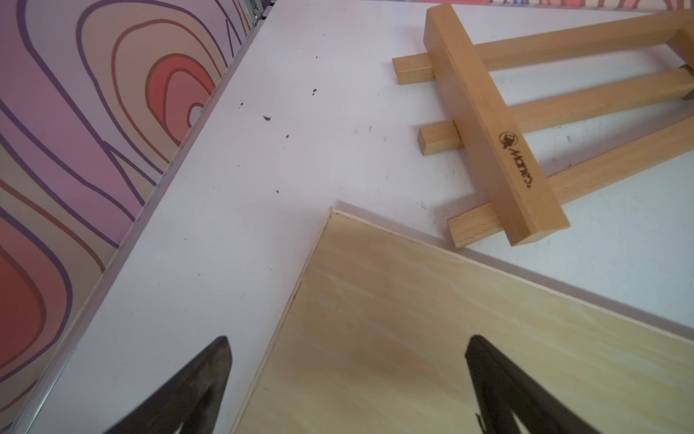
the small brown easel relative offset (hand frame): 90 millimetres right / 65 millimetres up / 101 millimetres forward
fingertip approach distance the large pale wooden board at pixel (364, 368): 29 millimetres
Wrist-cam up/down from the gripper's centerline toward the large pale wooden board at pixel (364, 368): down
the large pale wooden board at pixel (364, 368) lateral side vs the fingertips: right
